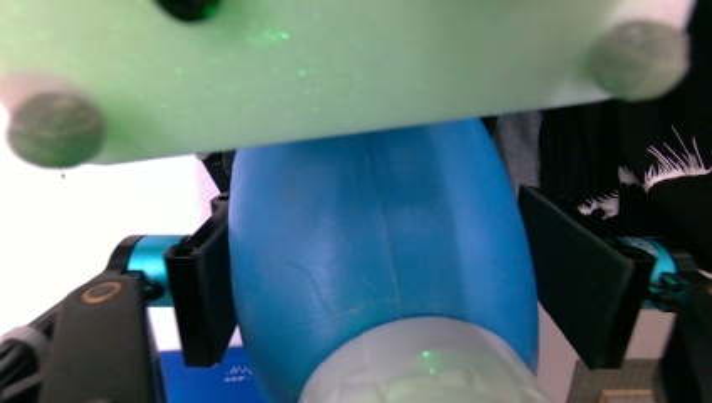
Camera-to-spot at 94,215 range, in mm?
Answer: about 257 millimetres
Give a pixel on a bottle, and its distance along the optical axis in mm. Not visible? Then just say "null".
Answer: 376,269, 63 millimetres
